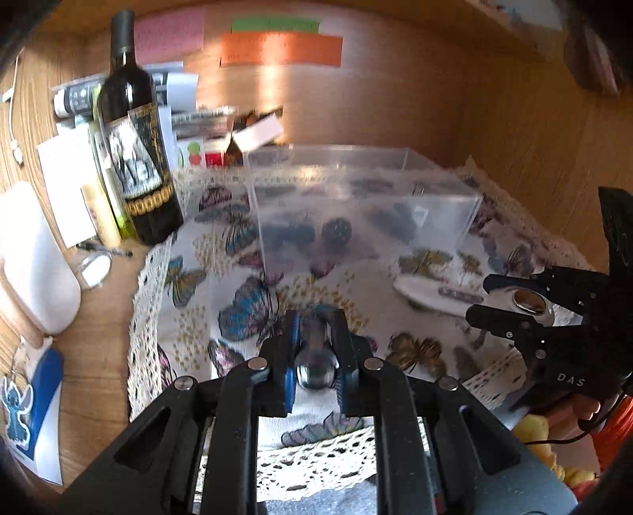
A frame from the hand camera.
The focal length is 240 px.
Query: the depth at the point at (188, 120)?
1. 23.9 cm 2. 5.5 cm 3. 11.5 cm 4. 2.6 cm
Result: 1
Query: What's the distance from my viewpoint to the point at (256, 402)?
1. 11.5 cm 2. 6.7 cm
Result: 2
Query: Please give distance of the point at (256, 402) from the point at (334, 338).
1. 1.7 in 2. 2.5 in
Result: 1
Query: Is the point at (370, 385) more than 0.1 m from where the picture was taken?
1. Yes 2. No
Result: 2
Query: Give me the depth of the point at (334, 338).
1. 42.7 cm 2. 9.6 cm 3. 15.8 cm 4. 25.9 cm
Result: 2
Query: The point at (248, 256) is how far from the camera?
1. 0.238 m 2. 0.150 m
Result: 1
